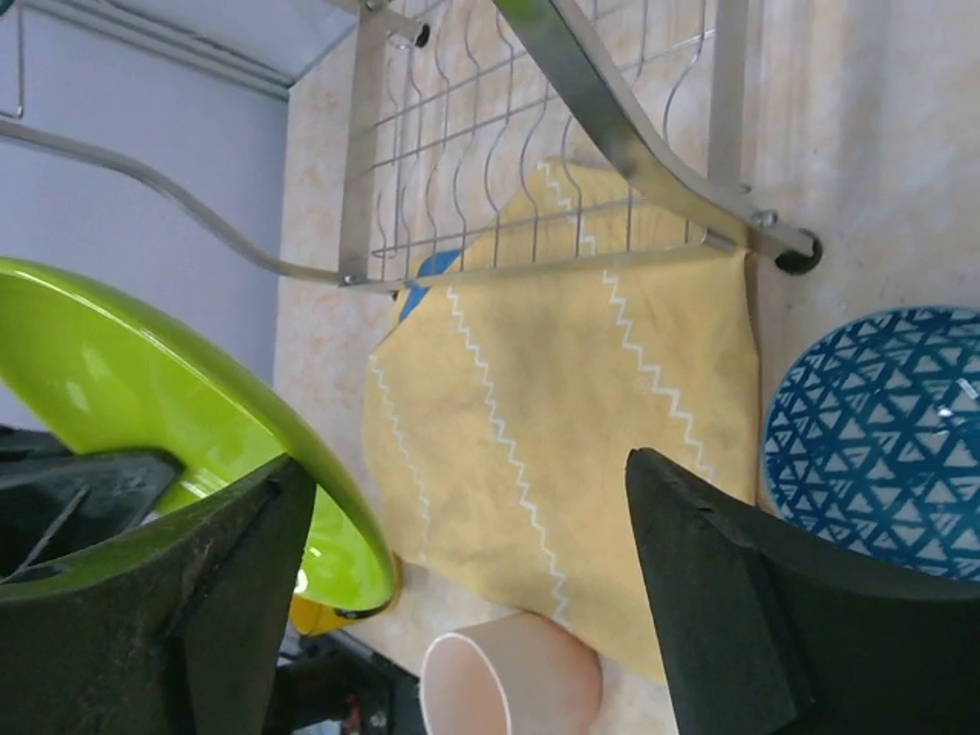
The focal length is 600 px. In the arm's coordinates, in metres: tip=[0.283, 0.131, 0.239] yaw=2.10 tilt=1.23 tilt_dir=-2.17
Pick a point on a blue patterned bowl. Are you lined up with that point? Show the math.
Blue patterned bowl: pixel (873, 427)
Where the gripper would land if lowered vertically: (783, 458)
Error right in the image ≈ 0.026 m
Error up in the image ≈ 0.014 m
Image right, in the arm's axes = (cos(yaw), sin(yaw)) = (cos(2.10), sin(2.10)) = (-0.505, 0.863)
Image up, in the arm's axes = (-sin(yaw), cos(yaw)) = (-0.863, -0.505)
Move = error right × image right + error up × image up = 0.026 × (-0.505, 0.863) + 0.014 × (-0.863, -0.505) = (-0.025, 0.015) m
New position = tip + move = (0.283, 0.131) + (-0.025, 0.015) = (0.258, 0.146) m
Distance to move = √((-0.025)² + 0.015²) = 0.029 m
Lined up (within 0.02 m)? 0.029 ≥ 0.02, so no
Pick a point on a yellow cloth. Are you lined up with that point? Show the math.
Yellow cloth: pixel (515, 391)
Where the gripper would land if lowered vertically: (783, 458)
Error right in the image ≈ -0.206 m
Error up in the image ≈ 0.050 m
Image right, in the arm's axes = (cos(yaw), sin(yaw)) = (cos(2.10), sin(2.10)) = (-0.505, 0.863)
Image up, in the arm's axes = (-sin(yaw), cos(yaw)) = (-0.863, -0.505)
Move = error right × image right + error up × image up = -0.206 × (-0.505, 0.863) + 0.050 × (-0.863, -0.505) = (0.061, -0.203) m
New position = tip + move = (0.283, 0.131) + (0.061, -0.203) = (0.344, -0.072) m
Distance to move = √(0.061² + (-0.203)²) = 0.212 m
Lined up (within 0.02 m)? 0.212 ≥ 0.02, so no
